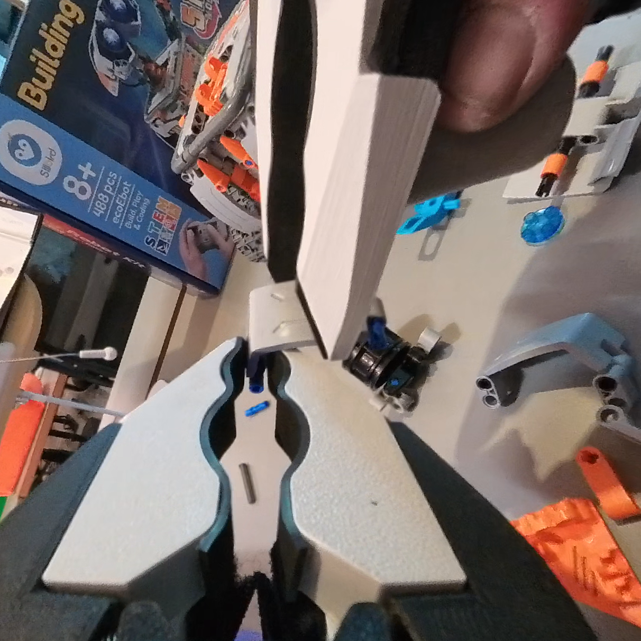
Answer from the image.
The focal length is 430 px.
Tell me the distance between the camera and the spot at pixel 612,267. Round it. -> Roughly 18 cm.
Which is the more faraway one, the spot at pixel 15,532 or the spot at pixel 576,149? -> The spot at pixel 576,149.
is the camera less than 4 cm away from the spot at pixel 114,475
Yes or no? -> No.
